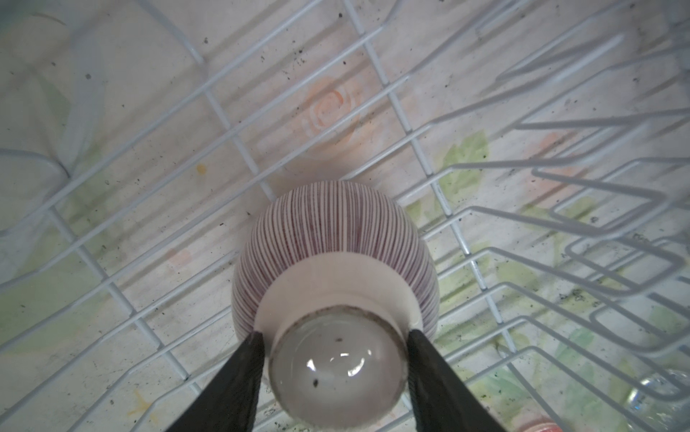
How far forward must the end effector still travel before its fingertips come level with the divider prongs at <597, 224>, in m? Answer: Around 0.083 m to go.
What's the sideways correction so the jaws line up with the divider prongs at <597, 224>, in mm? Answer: 184 mm to the right or so.
